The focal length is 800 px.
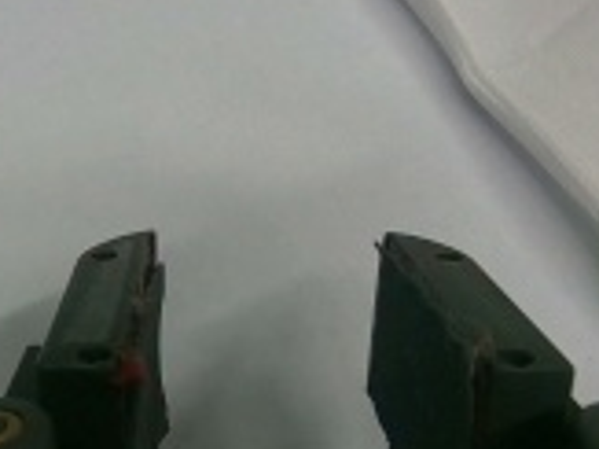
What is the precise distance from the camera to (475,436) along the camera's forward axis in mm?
72

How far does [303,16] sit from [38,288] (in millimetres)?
74

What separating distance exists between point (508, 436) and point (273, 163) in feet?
0.257

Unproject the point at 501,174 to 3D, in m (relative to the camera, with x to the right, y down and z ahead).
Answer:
(0.035, -0.009, 0.149)

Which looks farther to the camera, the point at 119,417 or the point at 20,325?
the point at 20,325

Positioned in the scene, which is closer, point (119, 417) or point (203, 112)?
point (119, 417)

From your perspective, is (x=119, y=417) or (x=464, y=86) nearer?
(x=119, y=417)

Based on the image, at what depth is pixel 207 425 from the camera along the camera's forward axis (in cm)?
11.7

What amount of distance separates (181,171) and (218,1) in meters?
0.039

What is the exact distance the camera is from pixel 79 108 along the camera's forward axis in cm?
13.8

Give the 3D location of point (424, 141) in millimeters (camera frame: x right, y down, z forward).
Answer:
(22, -15, 149)

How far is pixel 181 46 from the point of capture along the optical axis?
0.149 m

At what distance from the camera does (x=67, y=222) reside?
0.419ft

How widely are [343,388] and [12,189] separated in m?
0.063

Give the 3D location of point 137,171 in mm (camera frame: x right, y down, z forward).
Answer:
(-28, -9, 135)

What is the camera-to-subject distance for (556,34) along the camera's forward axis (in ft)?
0.530

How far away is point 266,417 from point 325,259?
29 millimetres

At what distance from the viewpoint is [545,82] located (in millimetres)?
157

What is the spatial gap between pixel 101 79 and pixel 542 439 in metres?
0.101

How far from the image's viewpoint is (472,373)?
73mm

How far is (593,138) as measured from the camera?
153 millimetres
